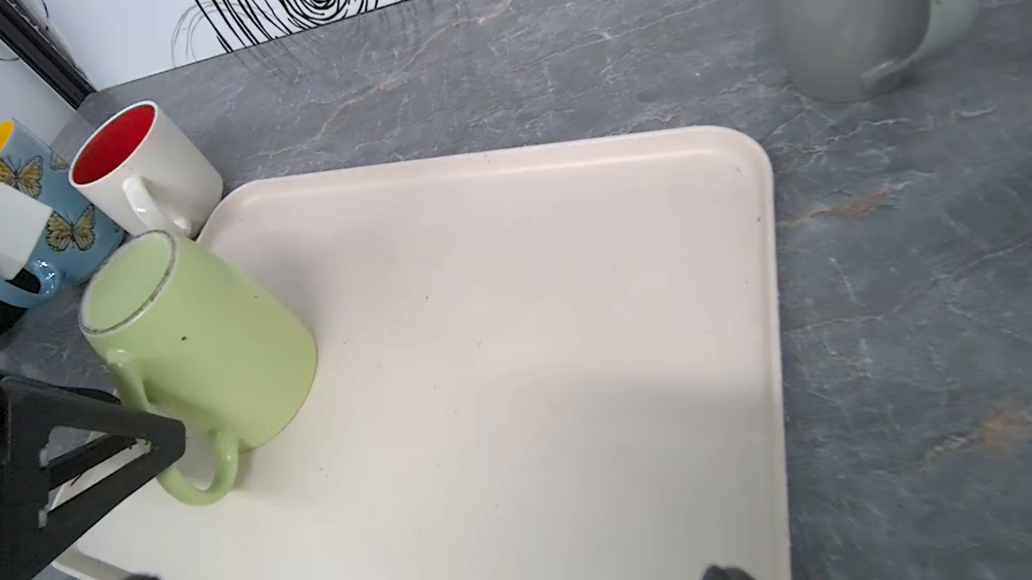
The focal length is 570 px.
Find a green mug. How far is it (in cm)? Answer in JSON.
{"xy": [208, 352], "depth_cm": 27.7}
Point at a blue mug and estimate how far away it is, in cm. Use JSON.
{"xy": [10, 154], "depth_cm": 43.3}
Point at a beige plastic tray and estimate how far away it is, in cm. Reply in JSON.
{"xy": [458, 547], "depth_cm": 24.5}
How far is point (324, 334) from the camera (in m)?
0.347
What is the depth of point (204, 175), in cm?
46.6
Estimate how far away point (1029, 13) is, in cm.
27.3
